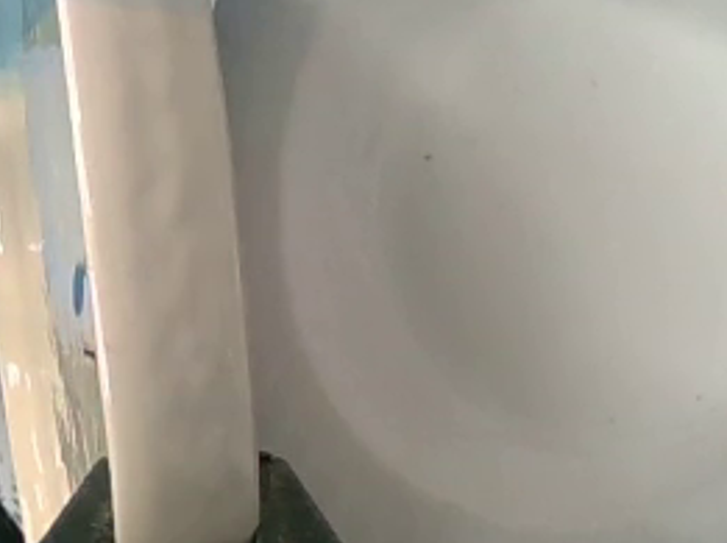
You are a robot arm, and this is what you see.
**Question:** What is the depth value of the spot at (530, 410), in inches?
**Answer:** About 8.4 in.

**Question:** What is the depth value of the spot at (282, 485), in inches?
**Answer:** About 5.0 in.

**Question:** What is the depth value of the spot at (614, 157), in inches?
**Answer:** About 8.3 in.

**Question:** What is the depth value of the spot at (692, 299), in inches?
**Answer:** About 7.8 in.

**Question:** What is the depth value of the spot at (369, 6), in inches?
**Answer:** About 9.2 in.

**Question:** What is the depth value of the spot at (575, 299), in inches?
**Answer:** About 8.4 in.

